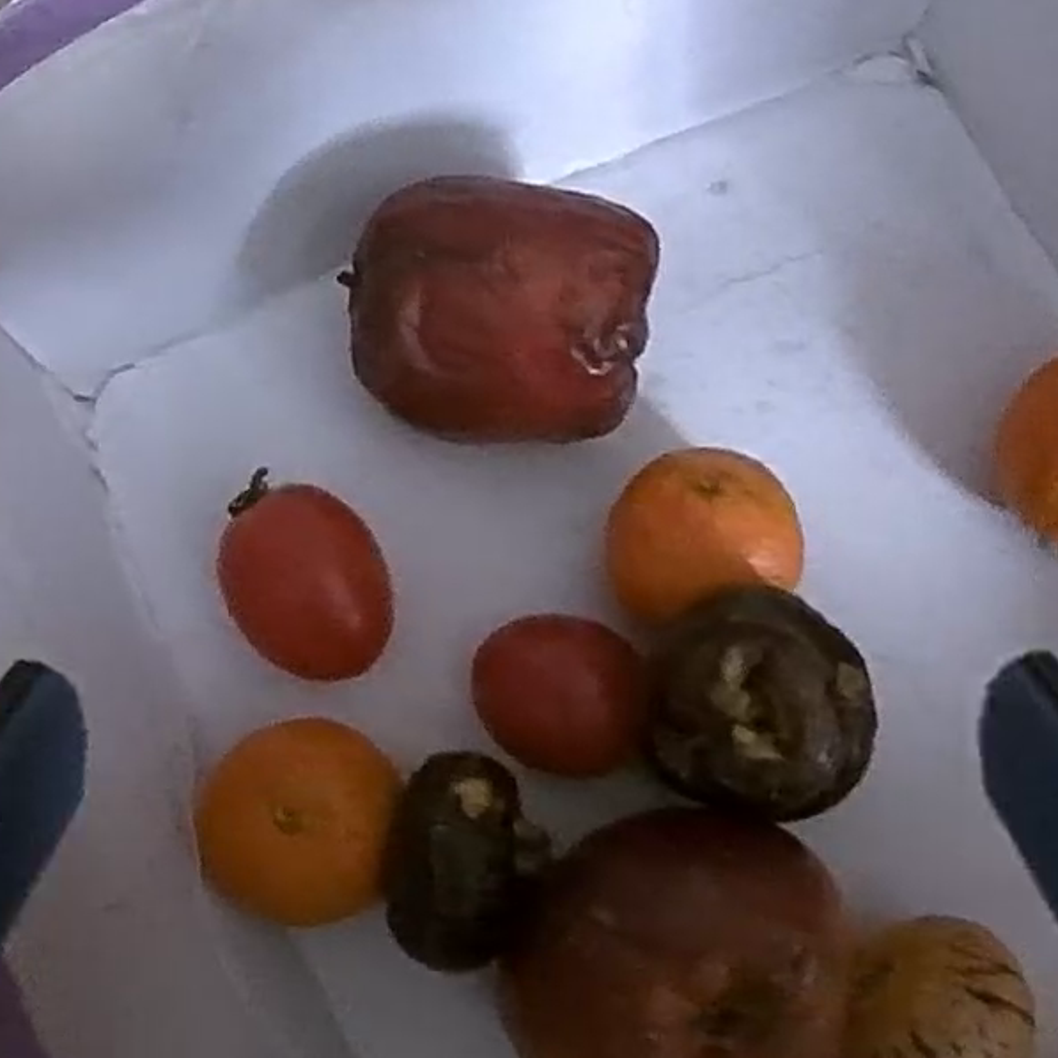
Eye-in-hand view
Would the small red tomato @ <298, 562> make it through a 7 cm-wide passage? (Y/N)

Y.

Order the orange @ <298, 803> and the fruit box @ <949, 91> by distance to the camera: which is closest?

The orange is closer.

